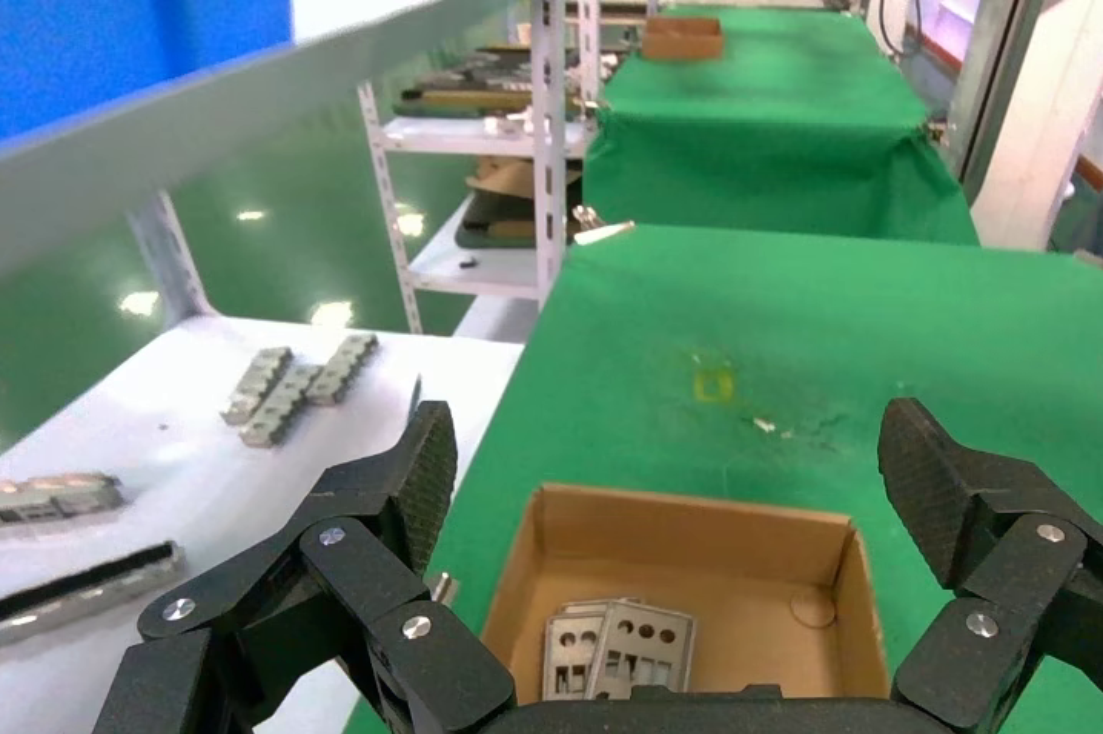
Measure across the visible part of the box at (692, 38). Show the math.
Actual size ≈ 18.0 cm
Opposite edges: (642, 38), (722, 38)
Size in the image = 722 - 642 = 80 px
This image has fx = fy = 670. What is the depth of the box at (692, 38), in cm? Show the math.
Depth = focal length * actual size / size in the image = 670 * 18.0 / 80 = 150.8 cm
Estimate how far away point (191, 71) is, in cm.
19.2
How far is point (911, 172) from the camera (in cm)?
116.7
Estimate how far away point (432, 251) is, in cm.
167.0
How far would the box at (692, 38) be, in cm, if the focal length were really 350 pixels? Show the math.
Depth = focal length * actual size / size in the image = 350 * 18.0 / 80 = 78.8 cm
